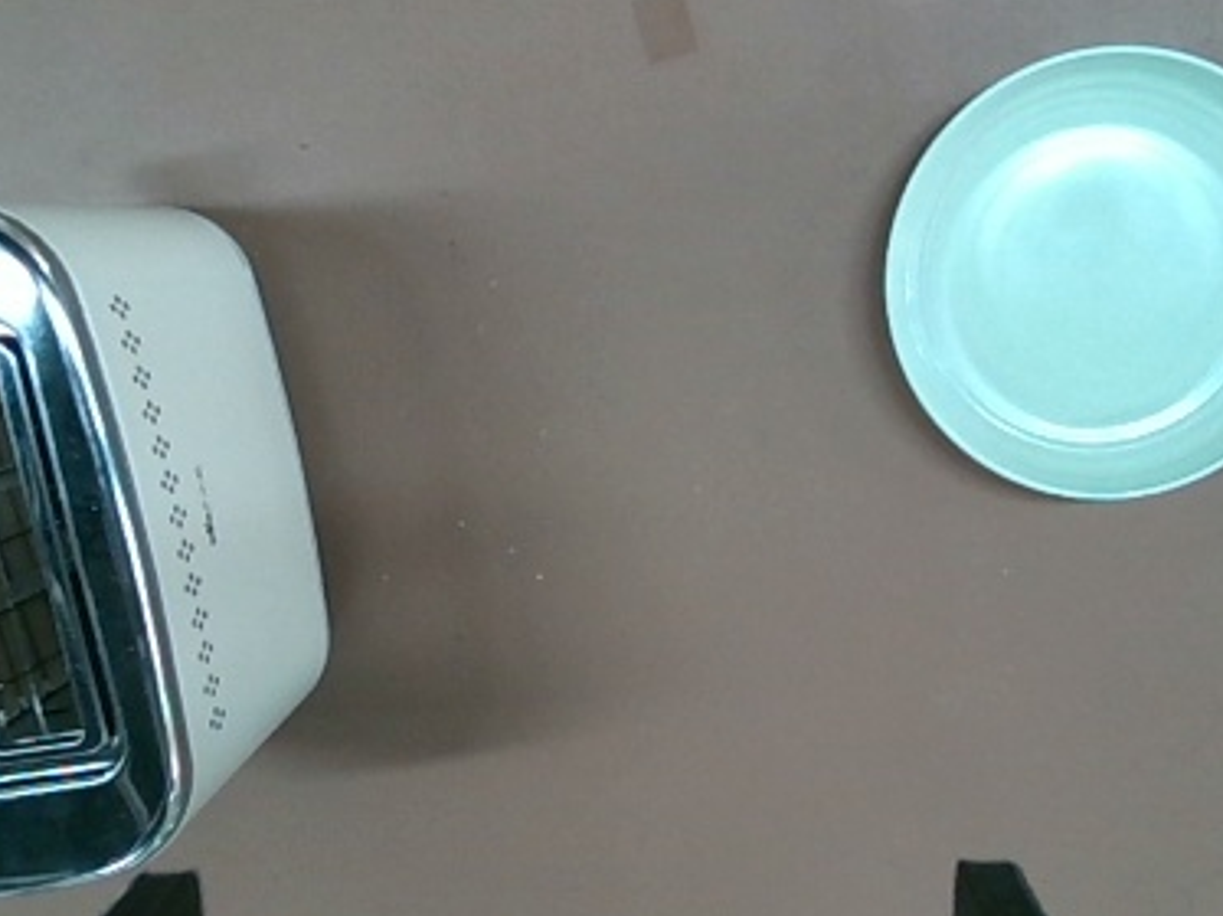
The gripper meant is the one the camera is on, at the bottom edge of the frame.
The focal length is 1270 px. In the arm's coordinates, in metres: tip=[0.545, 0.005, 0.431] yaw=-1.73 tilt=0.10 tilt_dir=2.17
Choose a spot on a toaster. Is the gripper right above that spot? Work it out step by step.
Toaster: pixel (4, 534)
Where the gripper would land: (714, 402)
Gap right in the picture ≈ -0.245 m
Gap up in the picture ≈ -0.019 m
Picture right, in the arm's axes = (cos(yaw), sin(yaw)) = (cos(-1.73), sin(-1.73)) = (-0.159, -0.987)
Picture up, in the arm's axes = (-sin(yaw), cos(yaw)) = (0.987, -0.159)
Move = gap right * picture right + gap up * picture up = -0.245 * (-0.159, -0.987) + (-0.019) * (0.987, -0.159) = (0.020, 0.245) m
Goal = tip + move = (0.545, 0.005) + (0.020, 0.245) = (0.565, 0.250) m
Length of the move = sqrt(0.020^2 + 0.245^2) = 0.246 m
Lined up (within 0.02 m)? 0.246 >= 0.02, so no
